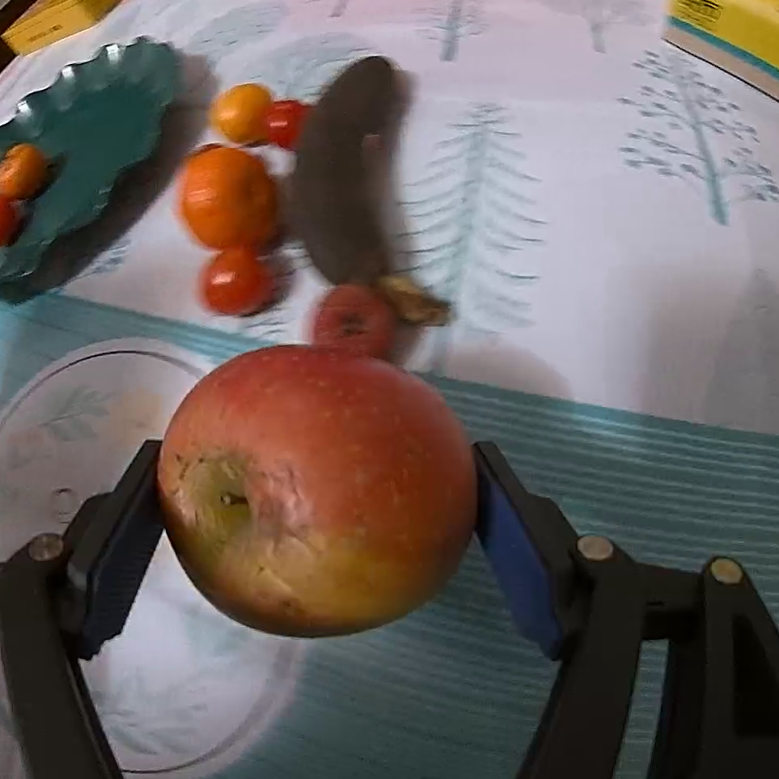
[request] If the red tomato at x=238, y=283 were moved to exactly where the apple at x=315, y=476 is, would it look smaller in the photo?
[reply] No.
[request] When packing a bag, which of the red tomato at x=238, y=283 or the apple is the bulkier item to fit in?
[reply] The apple.
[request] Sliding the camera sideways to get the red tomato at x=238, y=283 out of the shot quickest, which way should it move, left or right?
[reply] Right.
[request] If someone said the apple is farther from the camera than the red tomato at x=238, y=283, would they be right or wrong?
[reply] Wrong.
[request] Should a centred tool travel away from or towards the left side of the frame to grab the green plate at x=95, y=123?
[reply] Towards.
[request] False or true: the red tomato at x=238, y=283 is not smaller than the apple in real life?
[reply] False.
